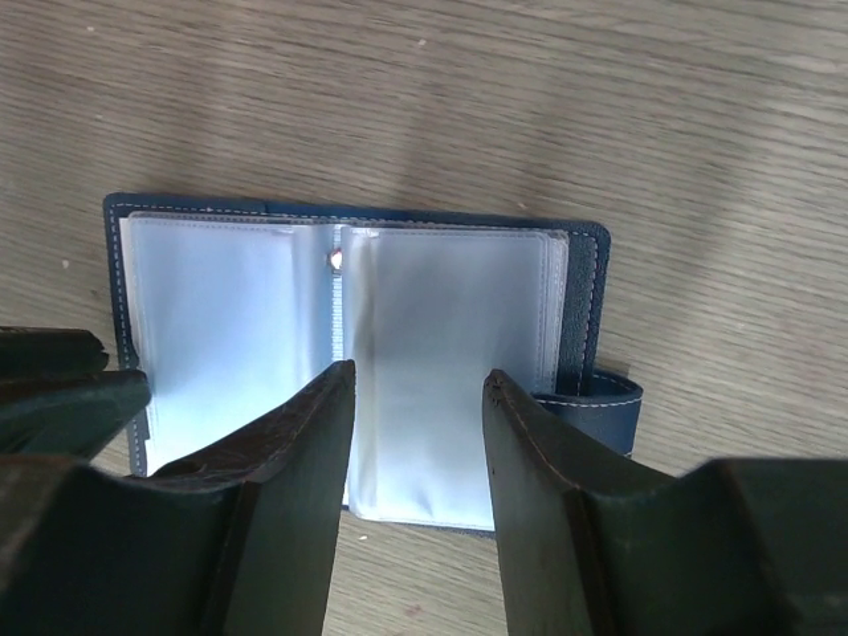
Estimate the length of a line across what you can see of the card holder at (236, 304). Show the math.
Real size ≈ 16.6 cm
Edge pixels: (118, 349), (630, 382)
Size in pixels = √((630 − 118)² + (382 − 349)²) = 513 px
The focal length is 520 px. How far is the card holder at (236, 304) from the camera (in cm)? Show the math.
Depth = focal length × real size ÷ size in pixels = 520 × 16.6 ÷ 513 = 16.8 cm
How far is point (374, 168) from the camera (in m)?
0.153
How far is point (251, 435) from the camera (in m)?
0.094
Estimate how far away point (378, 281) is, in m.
0.155
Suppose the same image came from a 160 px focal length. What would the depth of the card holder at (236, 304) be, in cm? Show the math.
Depth = focal length × real size ÷ size in pixels = 160 × 16.6 ÷ 513 = 5.2 cm
